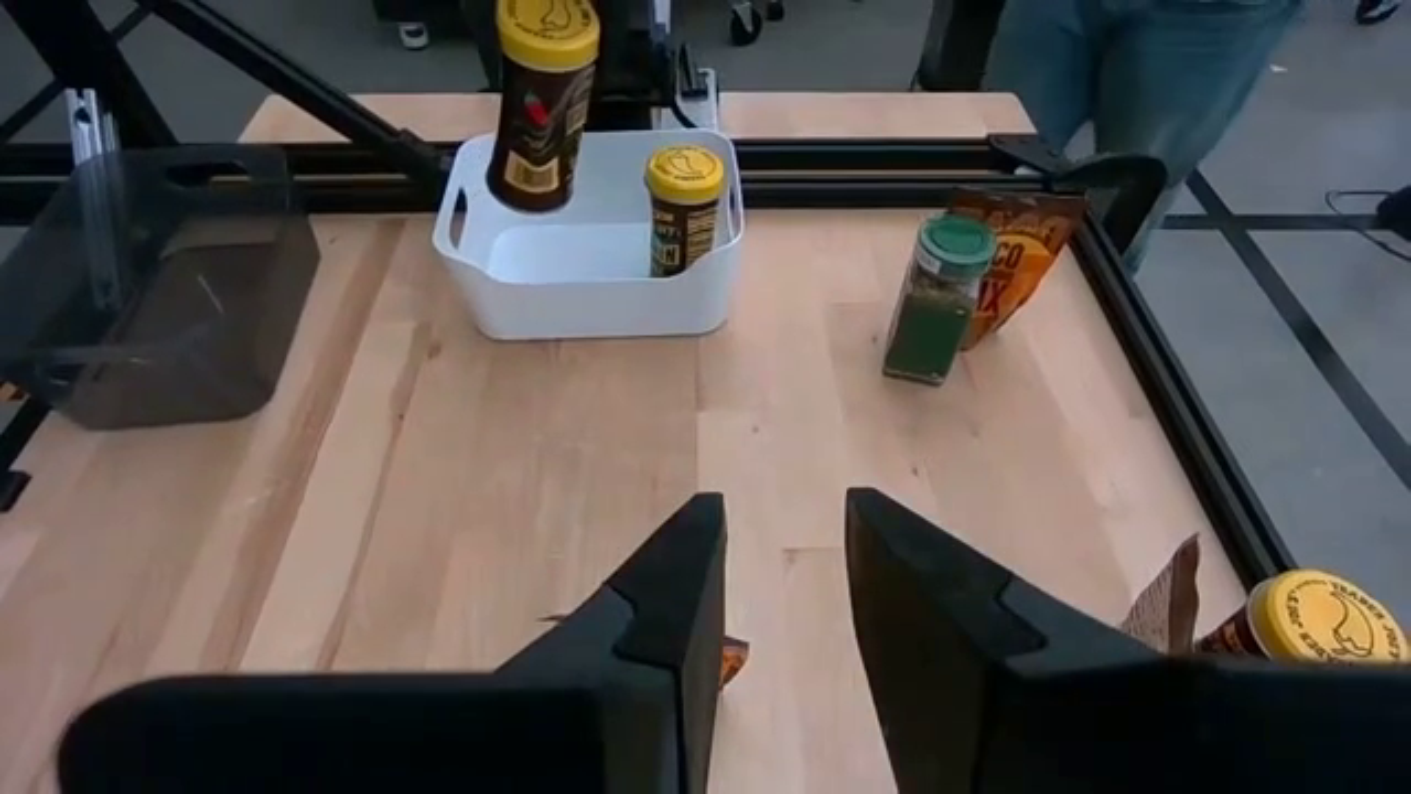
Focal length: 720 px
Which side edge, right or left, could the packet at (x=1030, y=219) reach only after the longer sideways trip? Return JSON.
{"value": "left"}
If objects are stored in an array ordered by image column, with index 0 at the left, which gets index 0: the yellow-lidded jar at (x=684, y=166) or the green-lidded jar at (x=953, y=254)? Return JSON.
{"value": "the yellow-lidded jar"}
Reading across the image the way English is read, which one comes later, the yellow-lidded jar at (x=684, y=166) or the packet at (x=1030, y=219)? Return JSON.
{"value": "the packet"}
